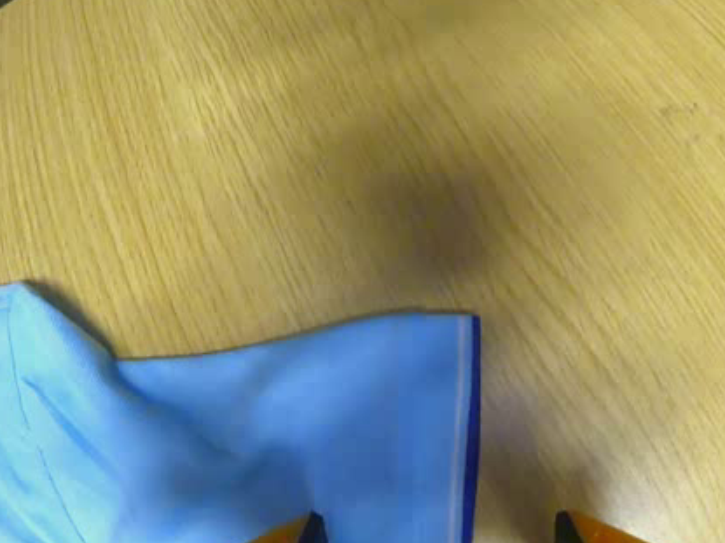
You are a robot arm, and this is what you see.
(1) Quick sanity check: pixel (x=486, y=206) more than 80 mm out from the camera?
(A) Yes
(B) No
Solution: (A) Yes
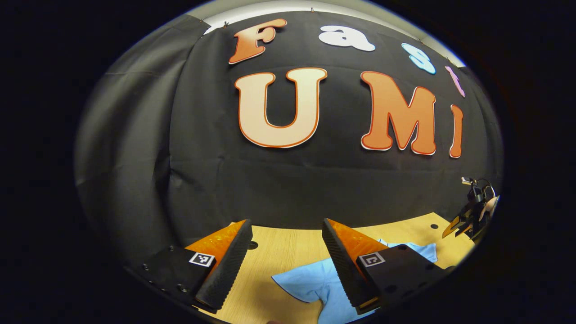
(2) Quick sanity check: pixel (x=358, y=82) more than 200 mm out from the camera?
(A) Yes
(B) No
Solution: (A) Yes
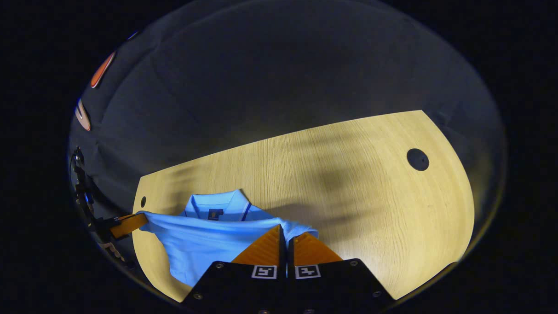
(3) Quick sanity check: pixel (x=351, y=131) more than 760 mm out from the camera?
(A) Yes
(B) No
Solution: (B) No
